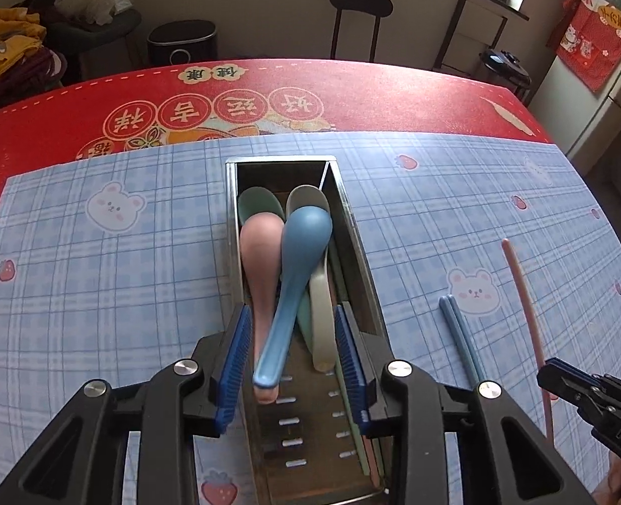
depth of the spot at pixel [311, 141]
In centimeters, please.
The camera is 33.6 cm from the spot at pixel [311, 141].
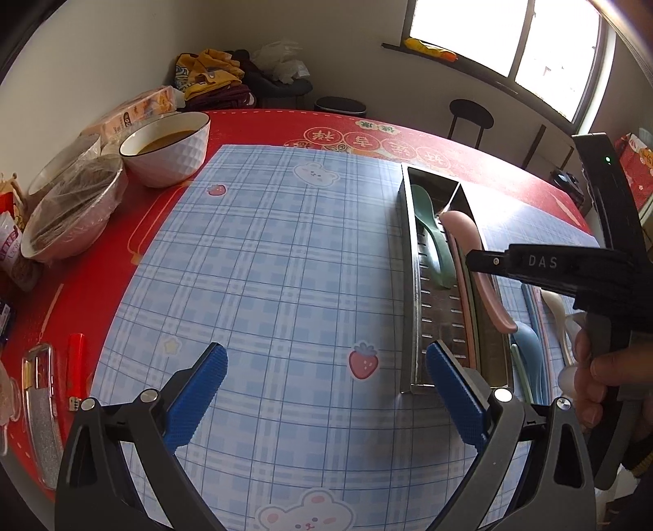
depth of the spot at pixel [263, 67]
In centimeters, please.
The camera is 74.2 cm from the spot at pixel [263, 67].
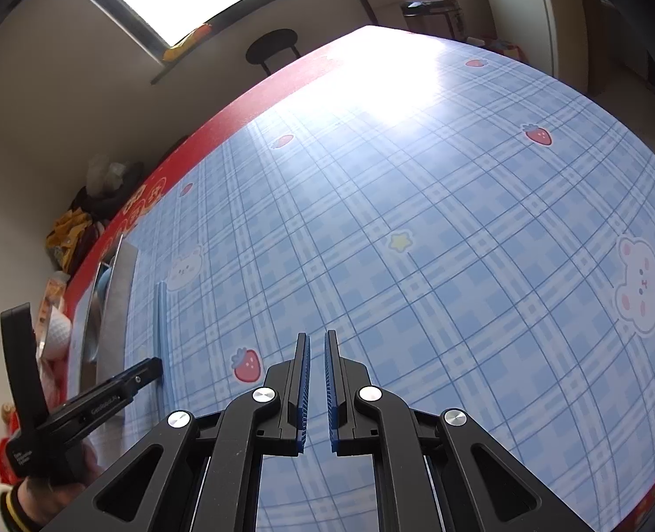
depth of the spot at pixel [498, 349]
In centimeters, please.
The camera is 11.5 cm from the spot at pixel [498, 349].
